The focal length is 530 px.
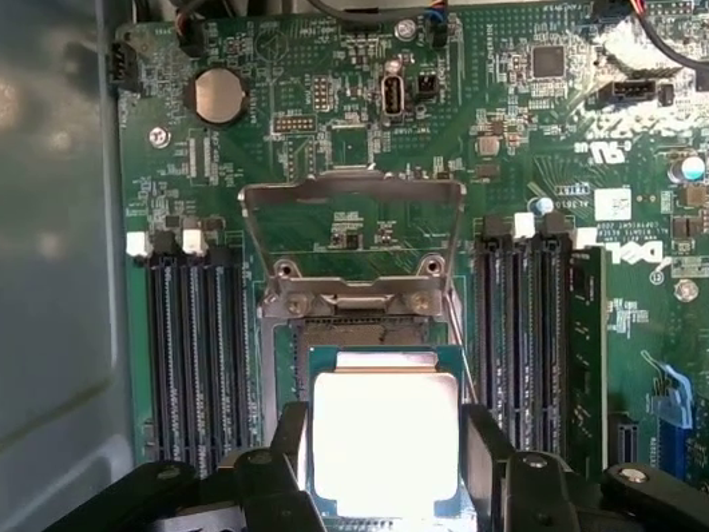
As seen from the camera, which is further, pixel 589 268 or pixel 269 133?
pixel 269 133

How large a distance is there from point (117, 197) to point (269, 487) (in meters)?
0.15

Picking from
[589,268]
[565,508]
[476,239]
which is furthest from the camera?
[476,239]

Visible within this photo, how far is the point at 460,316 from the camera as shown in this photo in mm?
198

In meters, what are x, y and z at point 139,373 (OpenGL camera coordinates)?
(-0.084, -0.042, -0.205)

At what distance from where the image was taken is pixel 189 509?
94mm

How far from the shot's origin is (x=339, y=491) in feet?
0.45

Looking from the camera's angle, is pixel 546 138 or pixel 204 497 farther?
pixel 546 138

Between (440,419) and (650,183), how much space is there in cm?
12.5

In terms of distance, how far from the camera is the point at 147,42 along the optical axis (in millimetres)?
197

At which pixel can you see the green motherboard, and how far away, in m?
[320,130], 0.197 m

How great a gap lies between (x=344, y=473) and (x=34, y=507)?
0.308ft

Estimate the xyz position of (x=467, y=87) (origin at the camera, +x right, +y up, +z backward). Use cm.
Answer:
(4.2, 6.6, -19.3)

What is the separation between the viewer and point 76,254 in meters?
0.18

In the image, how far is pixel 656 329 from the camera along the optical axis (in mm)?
197

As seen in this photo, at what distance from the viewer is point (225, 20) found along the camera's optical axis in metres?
0.20

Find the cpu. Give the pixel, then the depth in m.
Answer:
(388, 456), 0.136 m

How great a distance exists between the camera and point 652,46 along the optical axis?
190 millimetres
